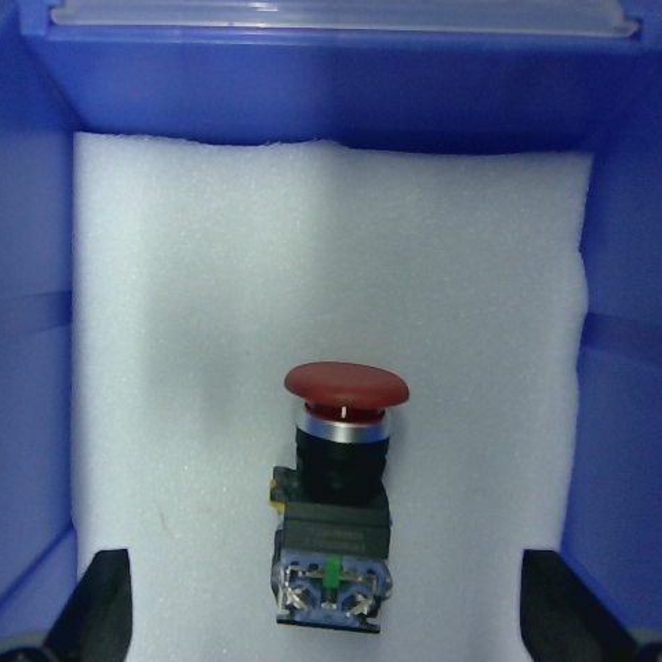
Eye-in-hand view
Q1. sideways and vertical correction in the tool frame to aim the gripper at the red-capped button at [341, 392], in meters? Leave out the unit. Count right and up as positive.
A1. [0.004, 0.037]

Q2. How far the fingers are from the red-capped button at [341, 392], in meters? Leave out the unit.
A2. 0.048

